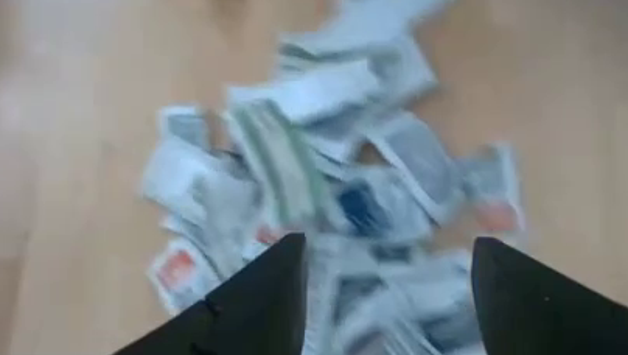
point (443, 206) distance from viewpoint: 0.244 m
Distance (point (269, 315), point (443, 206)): 0.183 m
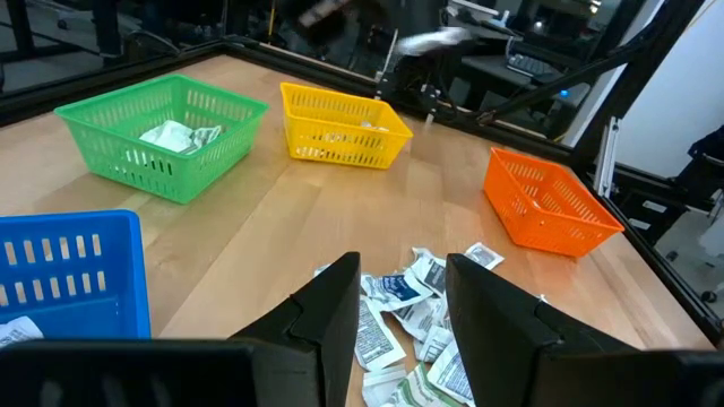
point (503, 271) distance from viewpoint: 0.365 m
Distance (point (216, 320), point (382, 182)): 0.267 m
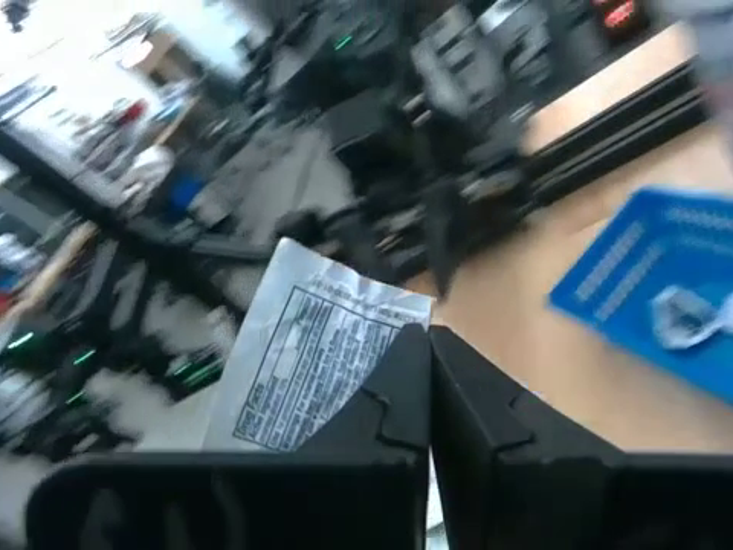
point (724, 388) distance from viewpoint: 0.258 m
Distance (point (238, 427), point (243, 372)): 0.014 m
